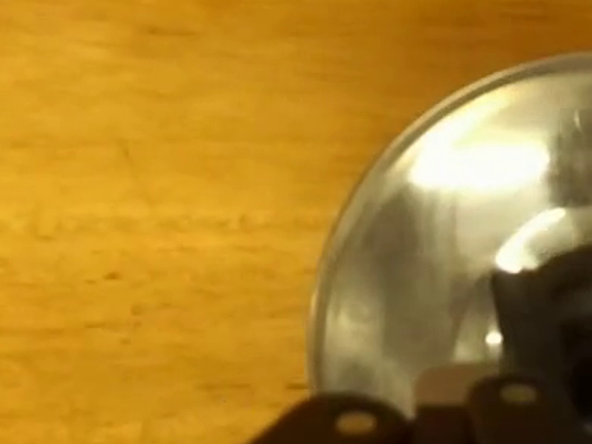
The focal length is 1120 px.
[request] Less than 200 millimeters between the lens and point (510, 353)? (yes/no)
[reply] yes
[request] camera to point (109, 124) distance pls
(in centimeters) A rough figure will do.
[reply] 23 centimeters
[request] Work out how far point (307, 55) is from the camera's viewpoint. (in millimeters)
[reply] 223 millimeters
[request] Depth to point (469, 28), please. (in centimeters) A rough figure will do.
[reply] 22 centimeters
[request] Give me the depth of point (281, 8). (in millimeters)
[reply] 221 millimeters
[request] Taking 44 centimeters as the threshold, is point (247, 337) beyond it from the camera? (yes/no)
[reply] no
